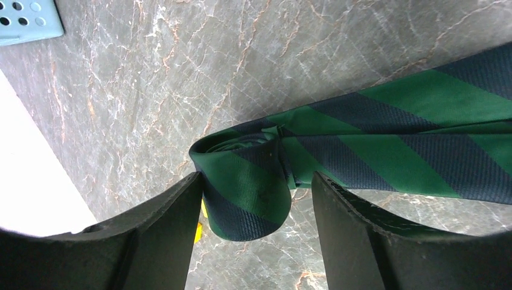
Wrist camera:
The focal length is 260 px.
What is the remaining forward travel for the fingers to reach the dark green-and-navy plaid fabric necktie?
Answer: 0.006 m.
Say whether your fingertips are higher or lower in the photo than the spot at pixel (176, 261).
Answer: Higher.
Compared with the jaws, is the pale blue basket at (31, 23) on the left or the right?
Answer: Left.
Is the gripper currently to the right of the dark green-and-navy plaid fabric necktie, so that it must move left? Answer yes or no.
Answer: No.
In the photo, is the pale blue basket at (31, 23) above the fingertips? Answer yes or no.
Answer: Yes.
